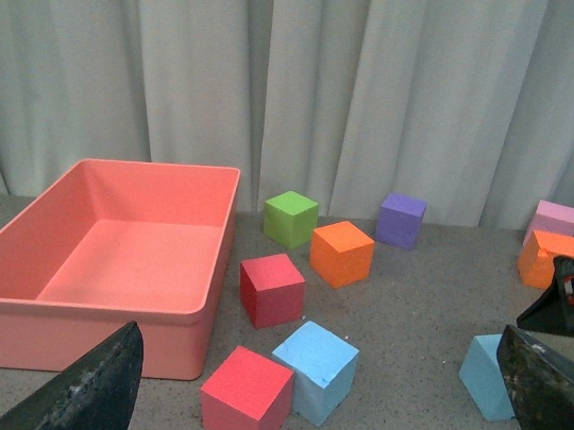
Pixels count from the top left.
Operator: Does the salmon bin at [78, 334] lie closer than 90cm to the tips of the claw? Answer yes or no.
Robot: yes
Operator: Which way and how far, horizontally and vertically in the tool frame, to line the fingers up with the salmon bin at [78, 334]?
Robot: left 19.4cm, then down 18.6cm
